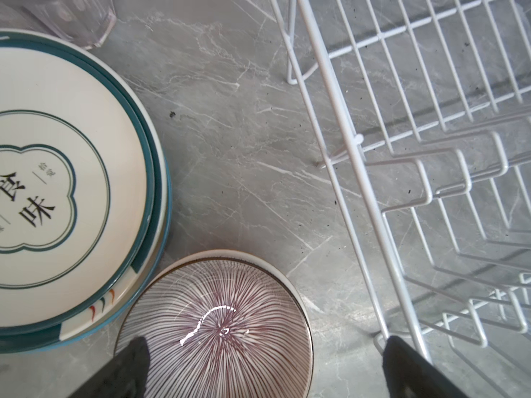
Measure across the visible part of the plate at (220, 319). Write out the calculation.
True size: about 11.7 cm
Opposite edges: (118, 340), (311, 342)
Apparent size = sqrt((311 - 118)^2 + (342 - 340)^2) = 193 px
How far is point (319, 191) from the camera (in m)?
0.214
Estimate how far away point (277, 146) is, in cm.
21.1
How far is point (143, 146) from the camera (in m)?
0.163
